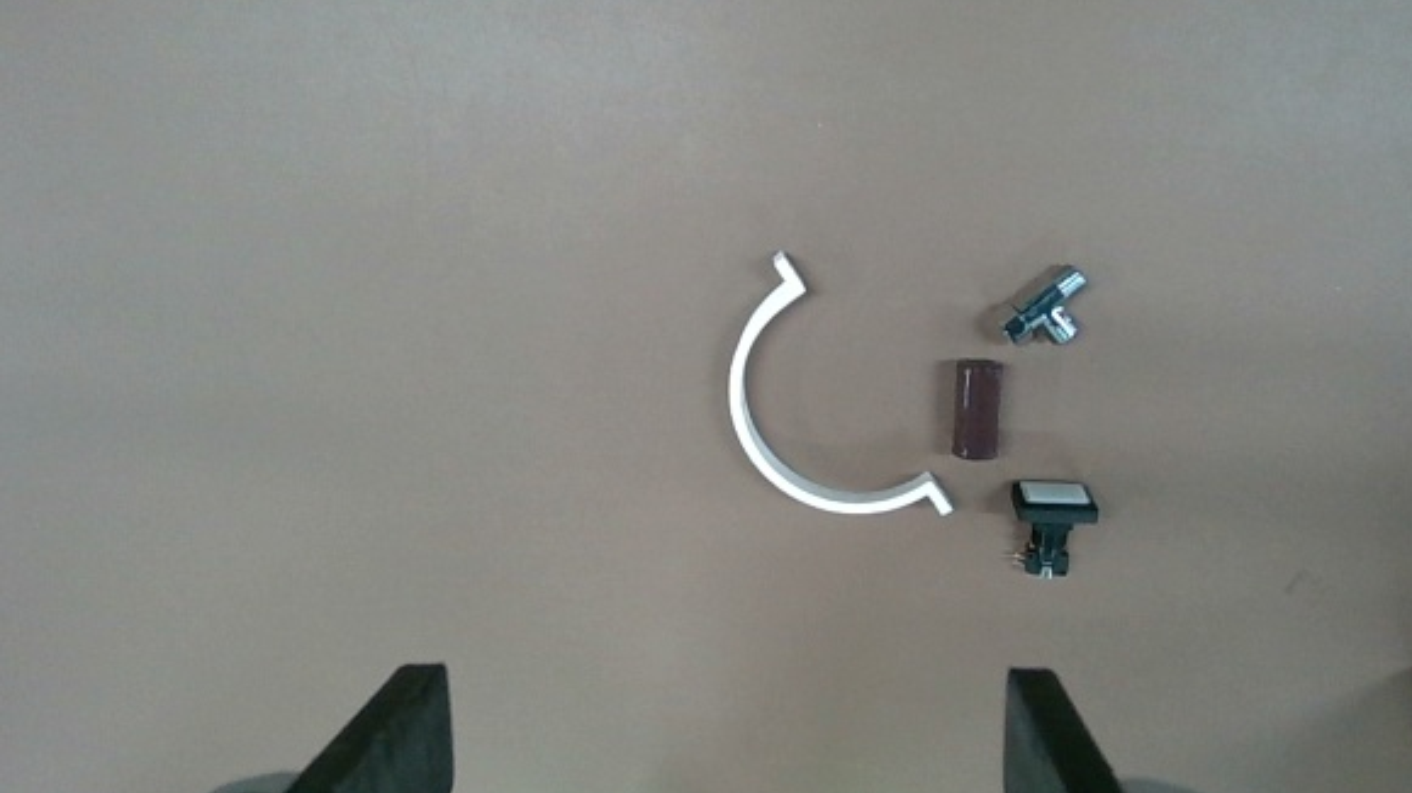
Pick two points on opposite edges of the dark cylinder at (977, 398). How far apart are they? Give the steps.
True span ≈ 6.2 cm
Edges: (975, 459), (979, 361)
Apparent span = sqrt((979 - 975)^2 + (459 - 361)^2) = 98 px
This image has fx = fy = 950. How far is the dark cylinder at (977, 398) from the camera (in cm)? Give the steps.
Depth = focal length * true span / apparent span = 950 * 6.2 / 98 = 60.1 cm
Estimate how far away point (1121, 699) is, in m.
0.658
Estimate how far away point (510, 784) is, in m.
0.698
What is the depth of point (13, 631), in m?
0.692
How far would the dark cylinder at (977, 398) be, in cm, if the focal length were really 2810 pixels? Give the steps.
Depth = focal length * true span / apparent span = 2810 * 6.2 / 98 = 177.8 cm
